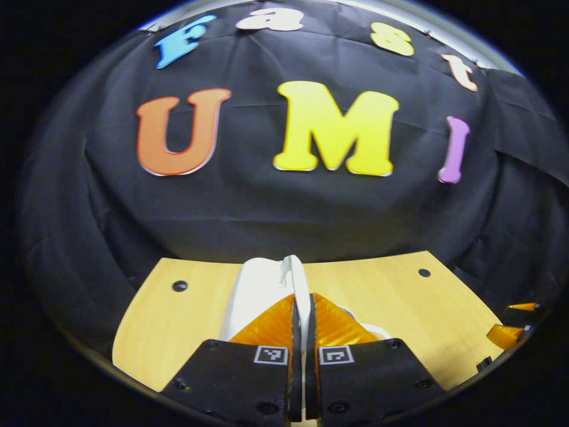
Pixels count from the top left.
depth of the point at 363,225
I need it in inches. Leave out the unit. 22
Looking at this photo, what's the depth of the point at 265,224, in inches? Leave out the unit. 22
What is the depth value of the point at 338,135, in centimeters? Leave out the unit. 45
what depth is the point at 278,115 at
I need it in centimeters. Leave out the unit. 43
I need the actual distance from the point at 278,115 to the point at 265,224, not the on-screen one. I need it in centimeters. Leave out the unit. 35
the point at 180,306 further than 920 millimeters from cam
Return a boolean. false
